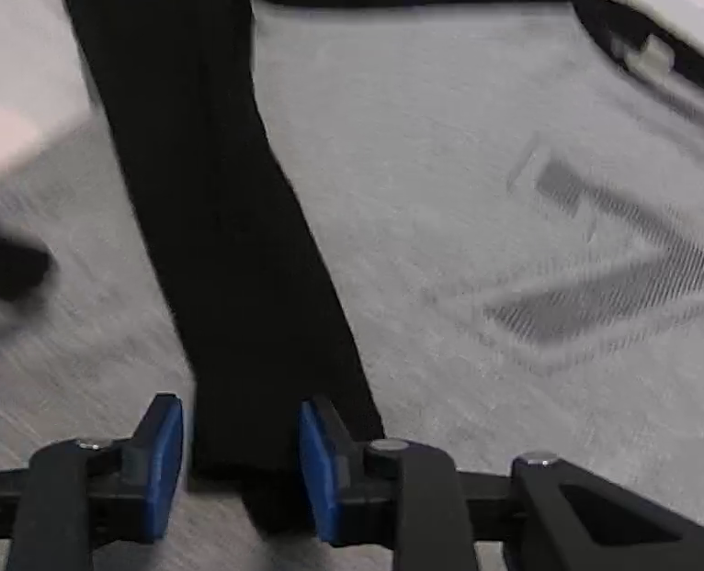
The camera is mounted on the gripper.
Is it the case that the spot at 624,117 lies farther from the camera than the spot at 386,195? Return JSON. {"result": true}
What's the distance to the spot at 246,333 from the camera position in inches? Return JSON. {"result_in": 7.5}
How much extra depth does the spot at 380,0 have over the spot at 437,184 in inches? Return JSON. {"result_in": 2.8}
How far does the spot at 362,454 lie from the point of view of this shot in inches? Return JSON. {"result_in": 4.1}
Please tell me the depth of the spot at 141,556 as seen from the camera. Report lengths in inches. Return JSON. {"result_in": 6.1}
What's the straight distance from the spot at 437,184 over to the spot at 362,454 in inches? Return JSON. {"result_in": 6.7}
